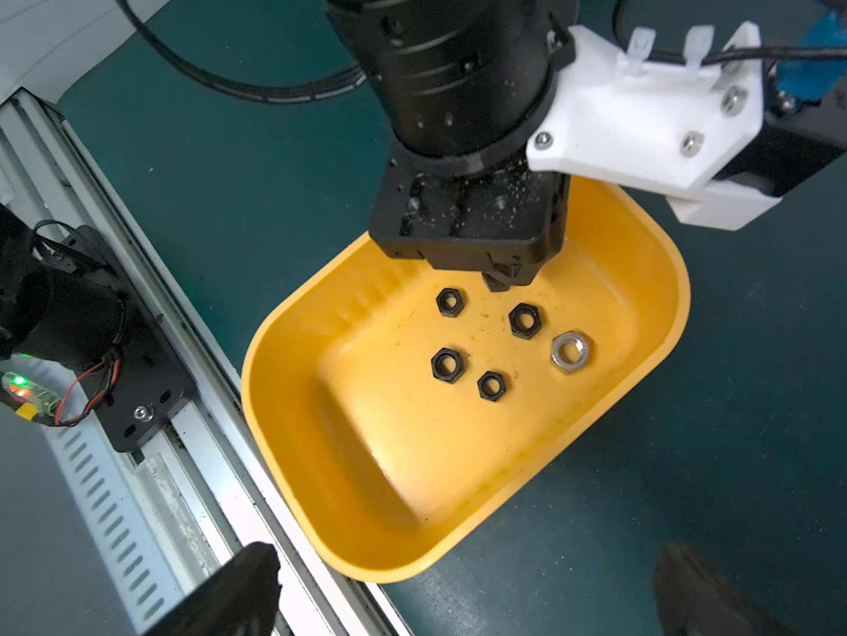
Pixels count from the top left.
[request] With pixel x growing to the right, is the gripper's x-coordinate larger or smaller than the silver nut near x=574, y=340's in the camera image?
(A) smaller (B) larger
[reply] A
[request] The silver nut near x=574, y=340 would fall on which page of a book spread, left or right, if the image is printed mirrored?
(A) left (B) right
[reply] A
